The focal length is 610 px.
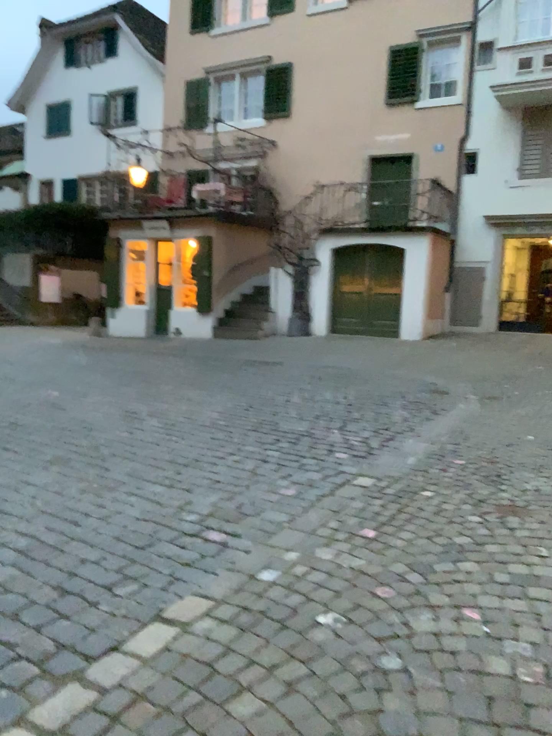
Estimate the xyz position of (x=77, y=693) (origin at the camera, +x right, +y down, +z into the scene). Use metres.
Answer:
(-0.61, 1.03, 1.89)

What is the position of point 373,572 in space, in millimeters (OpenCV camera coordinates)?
(424, 909, 2615)

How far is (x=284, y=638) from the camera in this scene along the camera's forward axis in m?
2.14

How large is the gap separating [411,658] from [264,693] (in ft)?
1.64

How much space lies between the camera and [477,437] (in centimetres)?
494

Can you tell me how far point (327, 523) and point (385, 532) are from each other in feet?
1.00

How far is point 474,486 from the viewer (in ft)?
12.3

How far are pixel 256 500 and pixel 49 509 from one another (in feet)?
3.74

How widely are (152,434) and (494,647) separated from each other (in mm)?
3329

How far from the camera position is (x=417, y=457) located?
4.39 m

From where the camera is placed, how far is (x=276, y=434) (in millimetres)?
4996

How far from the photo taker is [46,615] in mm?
2301

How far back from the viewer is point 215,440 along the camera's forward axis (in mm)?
4797

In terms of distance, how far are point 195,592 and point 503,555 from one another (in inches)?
54.5

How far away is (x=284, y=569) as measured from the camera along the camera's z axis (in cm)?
266

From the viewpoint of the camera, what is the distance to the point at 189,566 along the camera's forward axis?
2.69 metres

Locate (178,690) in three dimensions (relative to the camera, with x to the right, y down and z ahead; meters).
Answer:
(-0.30, 1.02, 1.89)
